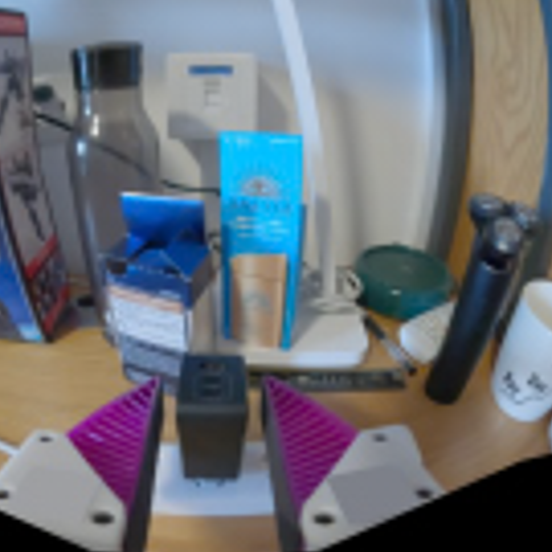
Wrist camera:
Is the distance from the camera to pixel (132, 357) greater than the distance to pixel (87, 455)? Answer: Yes.
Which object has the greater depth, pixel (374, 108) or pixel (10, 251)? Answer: Pixel (374, 108), by depth.
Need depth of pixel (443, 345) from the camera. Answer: Around 251 mm.
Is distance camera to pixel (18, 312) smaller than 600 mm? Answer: Yes.
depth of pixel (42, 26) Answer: The camera is 269 mm from pixel (42, 26).
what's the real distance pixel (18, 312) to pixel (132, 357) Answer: It's about 126 mm.
